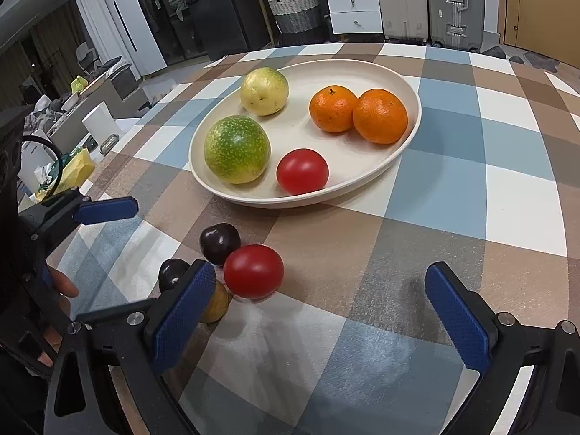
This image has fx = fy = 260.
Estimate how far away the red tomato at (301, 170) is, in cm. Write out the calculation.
Physical size: about 3.2 cm
Edges: (276, 177), (327, 164)
Size in the image = sqrt((327 - 276)^2 + (177 - 164)^2) = 53 px
Distance = focal length * physical size / size in the image = 260 * 3.2 / 53 = 15.7 cm
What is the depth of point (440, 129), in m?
0.190
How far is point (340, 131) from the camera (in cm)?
19.8
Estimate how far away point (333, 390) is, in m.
0.093
